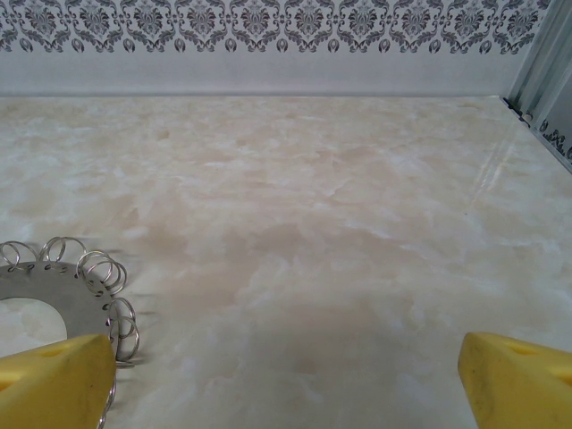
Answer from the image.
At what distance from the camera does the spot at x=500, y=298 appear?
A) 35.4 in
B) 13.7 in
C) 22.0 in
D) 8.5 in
D
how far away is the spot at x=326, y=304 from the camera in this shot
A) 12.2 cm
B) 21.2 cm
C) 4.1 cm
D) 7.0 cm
B
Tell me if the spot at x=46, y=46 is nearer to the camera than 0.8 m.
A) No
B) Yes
B
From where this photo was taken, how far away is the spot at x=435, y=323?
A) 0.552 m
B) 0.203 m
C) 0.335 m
B
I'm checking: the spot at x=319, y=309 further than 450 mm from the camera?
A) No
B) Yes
A
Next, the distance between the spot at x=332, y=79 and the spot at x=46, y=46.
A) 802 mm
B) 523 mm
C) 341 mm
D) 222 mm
C
